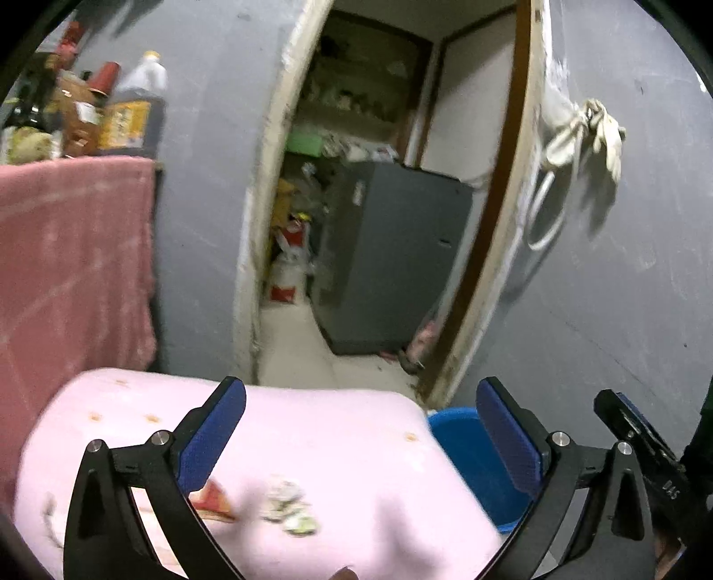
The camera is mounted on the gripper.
Operator: What distance is the surface at (429, 370) from the camera at?
Robot: From the viewpoint of this photo, the surface at (429, 370) is 1052 mm away.
Operator: Which one is more in the foreground, the surface at (309, 531) or the surface at (297, 378)?
Robot: From the camera's viewpoint, the closer of the surface at (309, 531) and the surface at (297, 378) is the surface at (309, 531).
Operator: What is the distance between the camera and the surface at (571, 255)?
Robot: The surface at (571, 255) sits 626 mm from the camera.
Operator: What is the distance between the camera and the surface at (592, 300)?
Robot: The surface at (592, 300) lies at roughly 555 mm from the camera.
